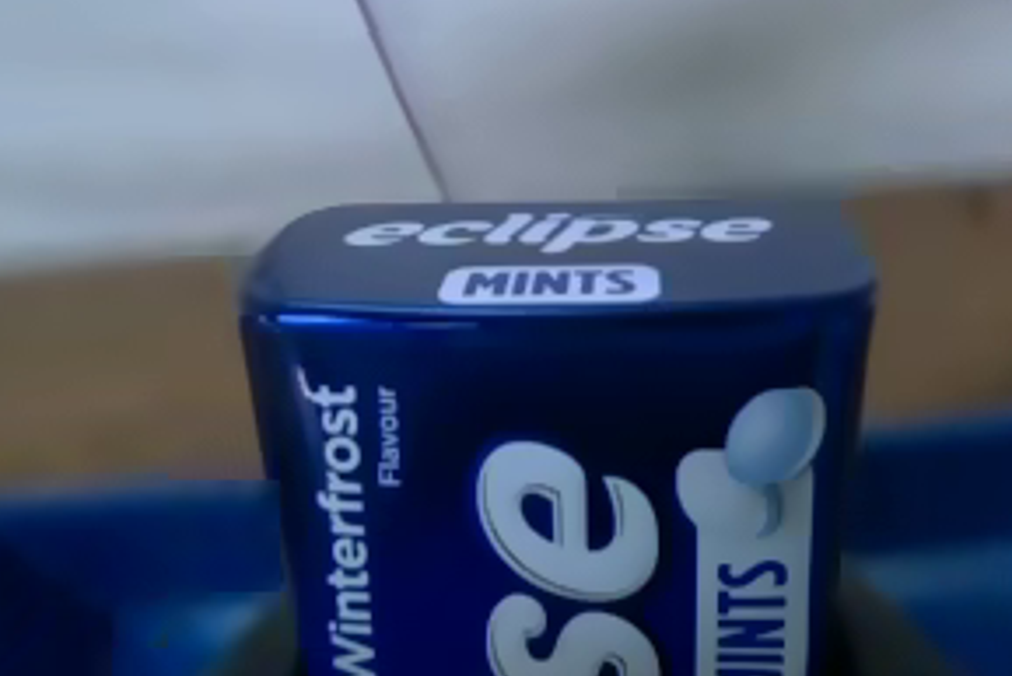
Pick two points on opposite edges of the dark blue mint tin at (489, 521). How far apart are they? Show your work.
Real size ≈ 3.4 cm
Edges: (281, 521), (838, 521)
Apparent size = 838 - 281 = 557 px
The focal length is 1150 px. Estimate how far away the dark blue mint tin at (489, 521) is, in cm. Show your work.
Distance = focal length * real size / apparent size = 1150 * 3.4 / 557 = 7.0 cm
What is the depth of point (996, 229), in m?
0.404
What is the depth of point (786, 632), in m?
0.070
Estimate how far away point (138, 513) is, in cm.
30.0
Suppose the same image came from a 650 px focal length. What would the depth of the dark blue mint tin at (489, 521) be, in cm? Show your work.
Distance = focal length * real size / apparent size = 650 * 3.4 / 557 = 4.0 cm
